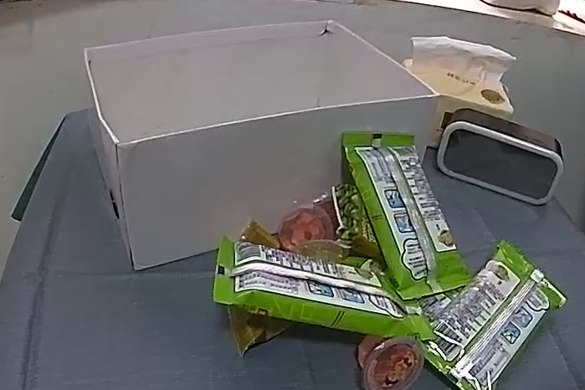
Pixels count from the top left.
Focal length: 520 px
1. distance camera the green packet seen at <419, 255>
40.3 centimeters
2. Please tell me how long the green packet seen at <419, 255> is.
14.6 centimeters
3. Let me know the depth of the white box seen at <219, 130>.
35.6 centimeters
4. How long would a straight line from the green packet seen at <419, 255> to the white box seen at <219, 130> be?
18.0 centimeters
